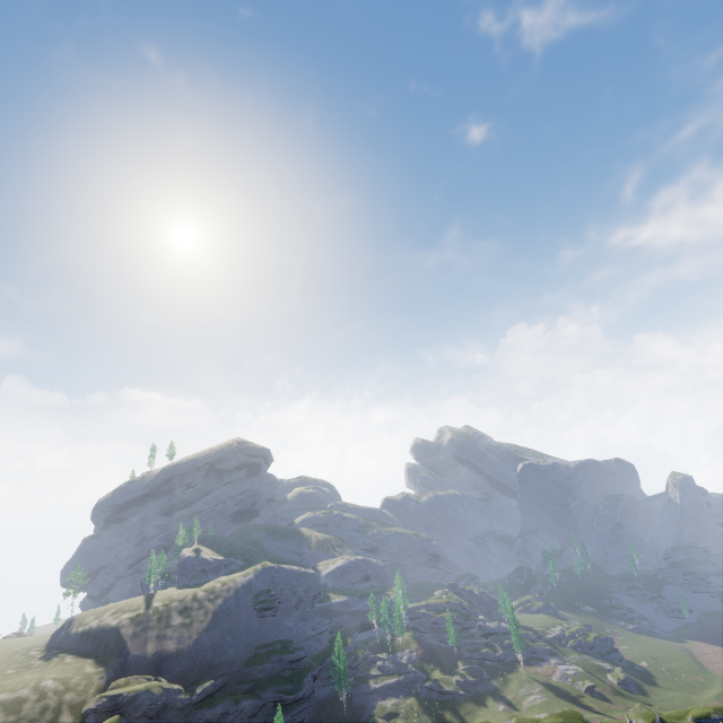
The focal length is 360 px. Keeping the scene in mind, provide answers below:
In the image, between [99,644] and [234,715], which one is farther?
[99,644]

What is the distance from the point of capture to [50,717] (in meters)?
62.0

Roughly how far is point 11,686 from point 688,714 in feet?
357

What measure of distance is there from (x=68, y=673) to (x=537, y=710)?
9470 cm

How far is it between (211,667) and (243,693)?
28.8 ft

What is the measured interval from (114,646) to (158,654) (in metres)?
10.5

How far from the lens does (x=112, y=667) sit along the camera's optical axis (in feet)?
241

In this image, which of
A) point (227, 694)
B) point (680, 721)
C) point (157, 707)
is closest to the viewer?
point (680, 721)

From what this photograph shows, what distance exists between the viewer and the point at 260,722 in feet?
243

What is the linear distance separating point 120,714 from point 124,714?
72 cm

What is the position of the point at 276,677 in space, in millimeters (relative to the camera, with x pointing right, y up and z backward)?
(-18787, -69547, -79625)

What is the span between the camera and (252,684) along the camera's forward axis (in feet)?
258

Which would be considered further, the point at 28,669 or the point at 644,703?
the point at 644,703

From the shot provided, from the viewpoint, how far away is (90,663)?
2928 inches

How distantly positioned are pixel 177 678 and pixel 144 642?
11.1 m

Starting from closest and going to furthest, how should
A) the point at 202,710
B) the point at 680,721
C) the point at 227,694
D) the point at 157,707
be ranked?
the point at 680,721 → the point at 157,707 → the point at 202,710 → the point at 227,694

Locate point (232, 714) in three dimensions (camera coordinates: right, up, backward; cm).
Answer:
(-2540, -6934, -7100)

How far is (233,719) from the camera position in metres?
71.0

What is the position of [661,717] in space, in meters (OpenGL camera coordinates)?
(38.11, -45.29, -45.94)

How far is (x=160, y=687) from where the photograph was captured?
6731cm

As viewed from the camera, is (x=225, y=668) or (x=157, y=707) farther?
(x=225, y=668)

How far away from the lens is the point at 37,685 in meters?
66.2

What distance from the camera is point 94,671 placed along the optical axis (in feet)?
237
